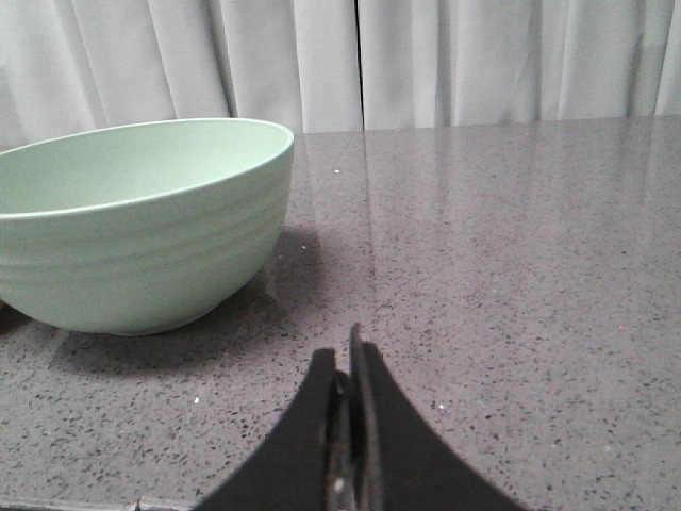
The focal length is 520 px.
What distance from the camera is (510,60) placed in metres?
0.691

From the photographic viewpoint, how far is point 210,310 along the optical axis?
1.002 feet

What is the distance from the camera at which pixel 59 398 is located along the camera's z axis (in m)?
0.262

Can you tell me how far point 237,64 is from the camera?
75.2 centimetres

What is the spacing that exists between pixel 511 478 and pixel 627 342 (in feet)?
0.366

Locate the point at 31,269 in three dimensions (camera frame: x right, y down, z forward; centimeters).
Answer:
(-13.5, 1.2, 23.4)

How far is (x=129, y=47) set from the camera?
76.4 cm

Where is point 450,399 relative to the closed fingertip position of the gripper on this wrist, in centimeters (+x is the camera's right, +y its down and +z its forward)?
(4.8, 3.8, 12.0)

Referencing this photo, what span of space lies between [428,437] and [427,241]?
322 millimetres

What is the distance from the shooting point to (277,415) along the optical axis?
0.237m

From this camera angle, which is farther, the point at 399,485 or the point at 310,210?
the point at 310,210

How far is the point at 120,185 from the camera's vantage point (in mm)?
392

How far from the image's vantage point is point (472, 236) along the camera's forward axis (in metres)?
0.395

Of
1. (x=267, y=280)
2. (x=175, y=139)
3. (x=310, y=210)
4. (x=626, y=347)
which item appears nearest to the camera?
(x=626, y=347)

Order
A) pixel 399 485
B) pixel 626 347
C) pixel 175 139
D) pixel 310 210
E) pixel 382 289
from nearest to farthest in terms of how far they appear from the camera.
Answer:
pixel 399 485 → pixel 626 347 → pixel 382 289 → pixel 175 139 → pixel 310 210

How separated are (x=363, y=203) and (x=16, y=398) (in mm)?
307

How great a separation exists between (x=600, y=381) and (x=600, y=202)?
0.238 meters

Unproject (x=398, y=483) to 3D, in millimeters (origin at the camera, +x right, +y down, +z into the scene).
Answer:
(8, 30, 66)

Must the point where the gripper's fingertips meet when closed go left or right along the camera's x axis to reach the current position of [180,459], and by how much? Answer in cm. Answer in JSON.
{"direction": "left", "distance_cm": 6.8}

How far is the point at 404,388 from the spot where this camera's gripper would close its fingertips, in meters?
0.138

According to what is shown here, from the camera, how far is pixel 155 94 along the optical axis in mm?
791

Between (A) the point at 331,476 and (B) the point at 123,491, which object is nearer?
(A) the point at 331,476

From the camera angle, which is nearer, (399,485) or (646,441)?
(399,485)

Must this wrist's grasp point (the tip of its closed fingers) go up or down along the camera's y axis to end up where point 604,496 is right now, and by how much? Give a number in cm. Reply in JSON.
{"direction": "down", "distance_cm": 5.7}

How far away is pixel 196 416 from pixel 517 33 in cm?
63.0

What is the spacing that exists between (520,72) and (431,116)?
12.7 cm

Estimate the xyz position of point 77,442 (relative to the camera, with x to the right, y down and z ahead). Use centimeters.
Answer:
(-11.5, 8.8, 23.3)
